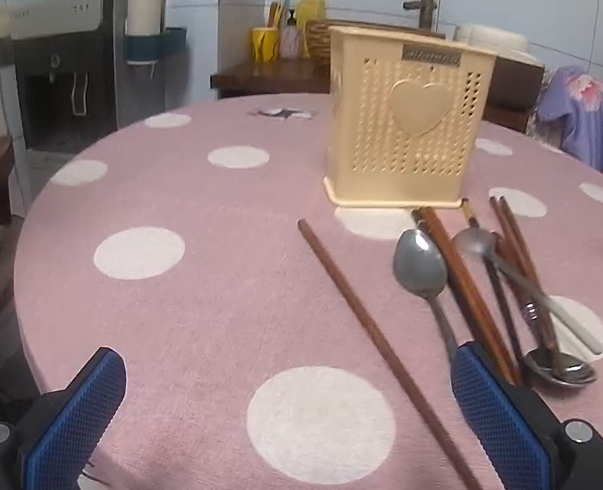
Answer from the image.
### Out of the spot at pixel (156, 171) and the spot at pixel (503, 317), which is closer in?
The spot at pixel (503, 317)

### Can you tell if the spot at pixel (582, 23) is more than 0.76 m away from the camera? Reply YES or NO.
YES

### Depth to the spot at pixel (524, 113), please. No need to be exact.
0.83 m

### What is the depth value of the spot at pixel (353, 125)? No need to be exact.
0.32 m

